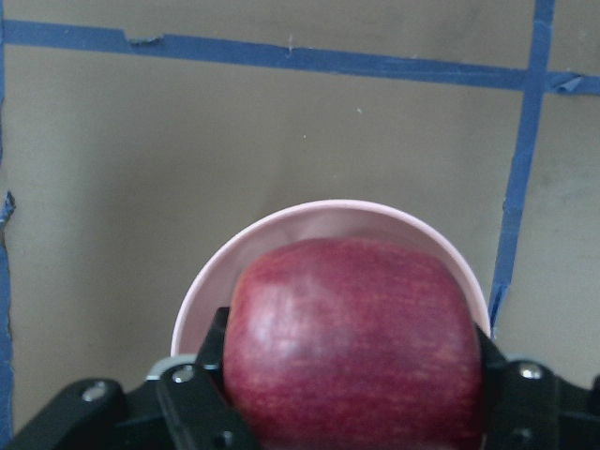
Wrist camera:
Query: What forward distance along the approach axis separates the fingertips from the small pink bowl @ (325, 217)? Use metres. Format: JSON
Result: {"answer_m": 0.030}
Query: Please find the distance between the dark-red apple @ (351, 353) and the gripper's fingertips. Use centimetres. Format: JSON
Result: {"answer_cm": 5.3}
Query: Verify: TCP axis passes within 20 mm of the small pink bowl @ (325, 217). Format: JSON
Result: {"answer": false}
